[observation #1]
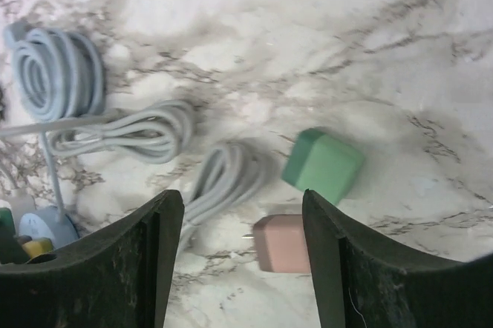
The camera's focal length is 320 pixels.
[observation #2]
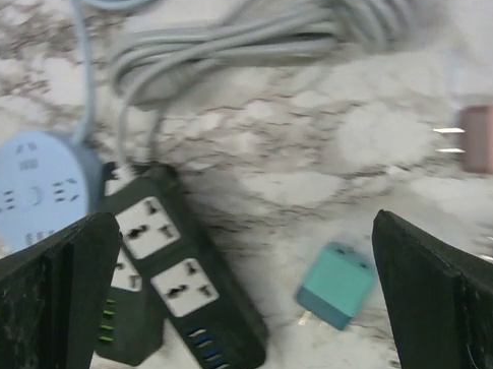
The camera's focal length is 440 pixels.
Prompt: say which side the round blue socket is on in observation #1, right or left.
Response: Left

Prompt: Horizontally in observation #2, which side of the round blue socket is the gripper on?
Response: Right

